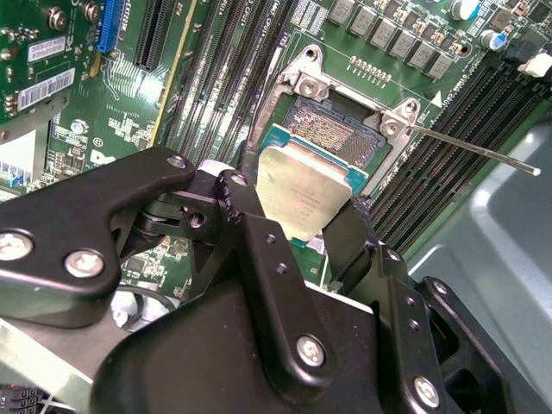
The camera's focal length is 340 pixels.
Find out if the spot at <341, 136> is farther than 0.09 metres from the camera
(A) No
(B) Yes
(B) Yes
